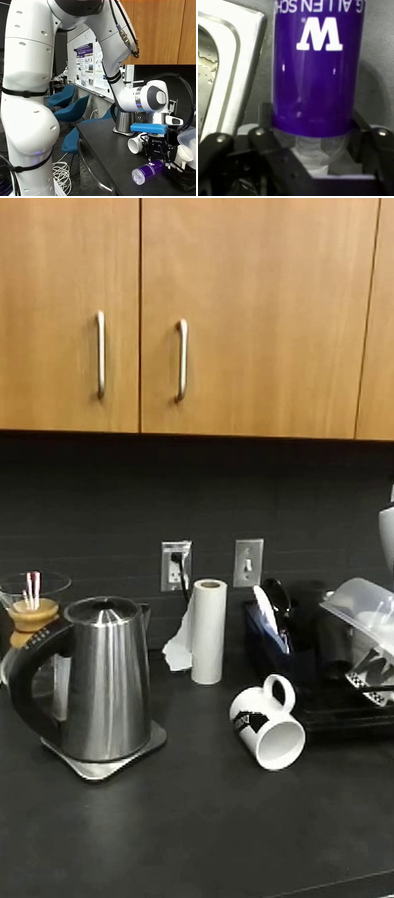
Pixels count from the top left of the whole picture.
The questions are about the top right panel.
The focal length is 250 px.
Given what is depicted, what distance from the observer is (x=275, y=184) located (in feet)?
0.286

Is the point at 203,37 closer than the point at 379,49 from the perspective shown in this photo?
No

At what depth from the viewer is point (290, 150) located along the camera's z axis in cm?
10.2

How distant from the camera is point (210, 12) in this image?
0.882 feet

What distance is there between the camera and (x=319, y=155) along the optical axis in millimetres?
147

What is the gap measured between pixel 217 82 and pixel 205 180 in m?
0.211

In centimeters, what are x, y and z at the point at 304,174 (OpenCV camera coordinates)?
(0.3, 2.7, 8.9)

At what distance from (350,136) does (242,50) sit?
169mm

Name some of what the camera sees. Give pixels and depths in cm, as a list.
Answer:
- sink (233, 35): 27.1 cm
- purple bottle (318, 69): 12.7 cm

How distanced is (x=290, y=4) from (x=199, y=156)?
0.085 m

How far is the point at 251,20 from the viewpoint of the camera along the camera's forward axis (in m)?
0.265

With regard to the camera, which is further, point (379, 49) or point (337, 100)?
point (379, 49)

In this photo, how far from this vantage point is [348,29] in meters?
0.126

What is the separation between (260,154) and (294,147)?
0.045 metres

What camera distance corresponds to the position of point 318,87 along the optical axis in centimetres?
12.9

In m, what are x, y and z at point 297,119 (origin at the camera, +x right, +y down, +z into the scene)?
(0.000, 0.012, 0.135)

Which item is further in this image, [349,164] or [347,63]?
[349,164]

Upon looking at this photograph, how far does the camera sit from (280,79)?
0.137 meters
